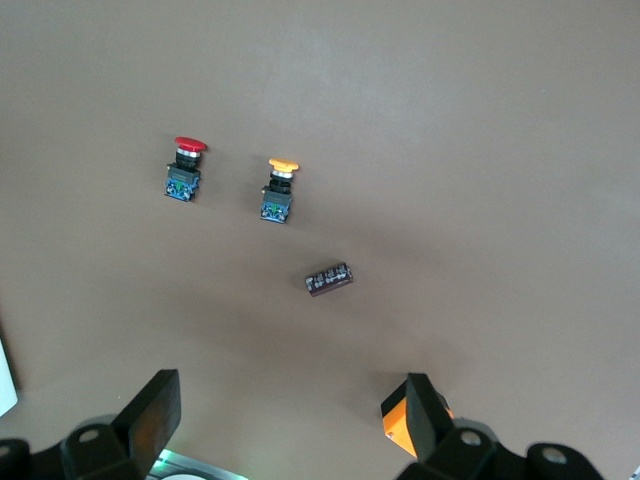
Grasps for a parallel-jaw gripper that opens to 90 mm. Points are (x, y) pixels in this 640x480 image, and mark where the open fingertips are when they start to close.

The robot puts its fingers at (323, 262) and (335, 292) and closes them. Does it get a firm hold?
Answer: Yes

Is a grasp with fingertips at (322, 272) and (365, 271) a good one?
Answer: No

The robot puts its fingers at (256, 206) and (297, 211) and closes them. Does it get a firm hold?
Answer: Yes

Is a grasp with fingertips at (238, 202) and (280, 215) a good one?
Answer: No

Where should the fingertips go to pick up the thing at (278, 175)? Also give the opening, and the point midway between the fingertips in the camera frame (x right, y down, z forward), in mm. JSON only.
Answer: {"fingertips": [[256, 184], [300, 195]], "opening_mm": 60, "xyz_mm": [-58, -69, 518]}

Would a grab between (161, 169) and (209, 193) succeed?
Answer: Yes

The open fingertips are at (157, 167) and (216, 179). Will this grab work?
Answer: Yes

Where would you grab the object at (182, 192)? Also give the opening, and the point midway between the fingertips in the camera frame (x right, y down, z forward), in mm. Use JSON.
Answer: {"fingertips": [[166, 162], [209, 175]], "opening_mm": 59, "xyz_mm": [-179, -97, 514]}

